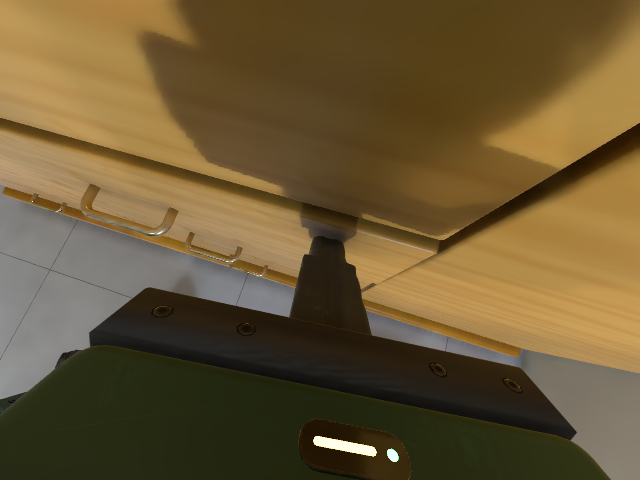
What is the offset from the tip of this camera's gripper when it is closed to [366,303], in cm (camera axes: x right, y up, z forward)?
(12.0, -15.9, 51.7)

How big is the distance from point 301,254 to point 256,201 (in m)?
0.14

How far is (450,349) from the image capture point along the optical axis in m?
0.74

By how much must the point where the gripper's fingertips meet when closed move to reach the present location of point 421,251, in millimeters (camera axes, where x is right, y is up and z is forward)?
(54, 3, -37)

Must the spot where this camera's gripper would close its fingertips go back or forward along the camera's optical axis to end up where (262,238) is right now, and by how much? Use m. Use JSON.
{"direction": "forward", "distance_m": 0.080}

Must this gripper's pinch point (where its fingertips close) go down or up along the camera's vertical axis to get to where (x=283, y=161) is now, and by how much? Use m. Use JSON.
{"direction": "up", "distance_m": 0.042}

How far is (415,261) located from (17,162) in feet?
1.34

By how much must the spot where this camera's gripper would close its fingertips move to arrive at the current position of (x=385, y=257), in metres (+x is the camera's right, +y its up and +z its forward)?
(0.043, -0.003, 0.001)

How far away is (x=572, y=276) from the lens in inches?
5.03

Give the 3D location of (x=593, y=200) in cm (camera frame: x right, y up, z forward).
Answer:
(7.5, 1.1, 7.3)

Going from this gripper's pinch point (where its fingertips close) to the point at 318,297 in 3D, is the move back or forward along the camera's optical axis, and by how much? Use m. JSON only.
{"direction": "back", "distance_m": 0.079}

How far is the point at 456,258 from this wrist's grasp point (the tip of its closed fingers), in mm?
82

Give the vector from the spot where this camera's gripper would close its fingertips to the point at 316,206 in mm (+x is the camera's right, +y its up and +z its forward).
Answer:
(-6, 29, -30)

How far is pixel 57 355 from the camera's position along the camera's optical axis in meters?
0.77

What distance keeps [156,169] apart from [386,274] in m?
0.20

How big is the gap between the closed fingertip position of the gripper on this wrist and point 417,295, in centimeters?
20.8

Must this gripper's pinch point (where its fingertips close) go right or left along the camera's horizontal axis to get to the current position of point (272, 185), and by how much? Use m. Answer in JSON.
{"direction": "left", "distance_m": 0.029}

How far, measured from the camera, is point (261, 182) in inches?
5.52

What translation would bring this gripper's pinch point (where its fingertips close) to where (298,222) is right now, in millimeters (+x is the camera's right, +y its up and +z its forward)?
(-17, 21, -16)

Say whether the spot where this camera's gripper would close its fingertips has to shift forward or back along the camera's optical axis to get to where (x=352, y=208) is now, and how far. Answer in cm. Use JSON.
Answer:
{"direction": "back", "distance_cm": 4.9}
